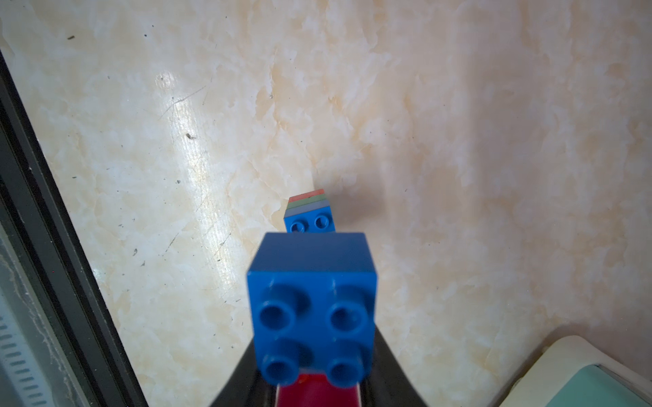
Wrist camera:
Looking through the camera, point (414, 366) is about 11.7 inches away.
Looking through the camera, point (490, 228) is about 10.3 inches away.
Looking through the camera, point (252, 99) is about 8.8 inches away.
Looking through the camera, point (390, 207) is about 9.9 inches away.
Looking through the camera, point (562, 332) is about 11.7 inches away.
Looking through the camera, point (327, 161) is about 9.4 inches away.
